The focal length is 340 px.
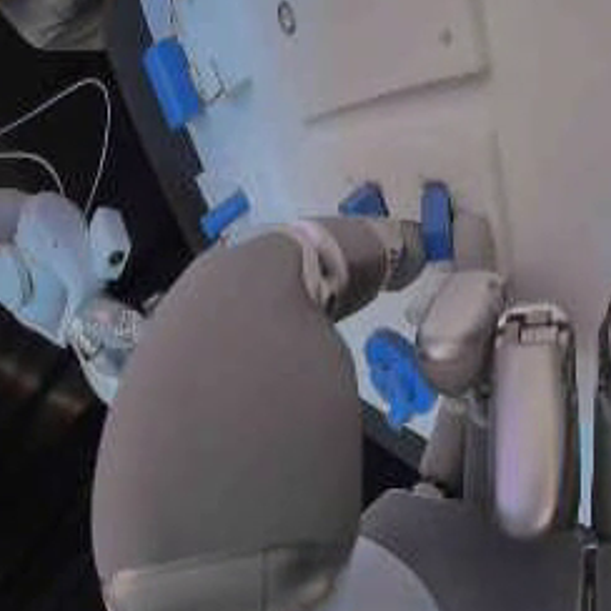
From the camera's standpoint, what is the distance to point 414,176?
0.129 m

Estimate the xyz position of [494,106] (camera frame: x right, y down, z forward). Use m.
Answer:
(0.060, -0.054, 0.092)

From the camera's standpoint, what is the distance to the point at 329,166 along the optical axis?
17.6 cm

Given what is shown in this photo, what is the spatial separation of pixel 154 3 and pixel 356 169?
0.830 ft

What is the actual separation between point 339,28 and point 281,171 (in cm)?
10.6

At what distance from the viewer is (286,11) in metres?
0.136

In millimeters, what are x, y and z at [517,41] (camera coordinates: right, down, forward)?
(59, -65, 75)

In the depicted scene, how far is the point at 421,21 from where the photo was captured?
9.1 centimetres

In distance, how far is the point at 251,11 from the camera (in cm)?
15.9

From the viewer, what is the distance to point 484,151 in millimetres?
99

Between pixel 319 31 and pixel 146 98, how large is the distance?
1.349 ft

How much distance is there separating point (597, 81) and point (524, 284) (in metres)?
0.072

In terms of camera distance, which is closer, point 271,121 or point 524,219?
point 524,219

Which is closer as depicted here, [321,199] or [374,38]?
[374,38]

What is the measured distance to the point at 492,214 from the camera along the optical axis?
0.355 feet

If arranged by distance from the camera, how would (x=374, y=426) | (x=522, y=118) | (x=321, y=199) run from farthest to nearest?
(x=374, y=426) → (x=321, y=199) → (x=522, y=118)

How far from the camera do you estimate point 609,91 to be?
0.060 meters

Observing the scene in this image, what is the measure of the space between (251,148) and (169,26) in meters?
0.128

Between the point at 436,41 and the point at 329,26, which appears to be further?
the point at 329,26

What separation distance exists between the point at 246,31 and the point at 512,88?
152mm

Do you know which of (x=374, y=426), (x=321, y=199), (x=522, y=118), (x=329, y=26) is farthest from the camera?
(x=374, y=426)

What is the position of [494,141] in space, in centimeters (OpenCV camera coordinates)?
(6.2, -4.6, 9.7)

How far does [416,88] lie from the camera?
0.114m
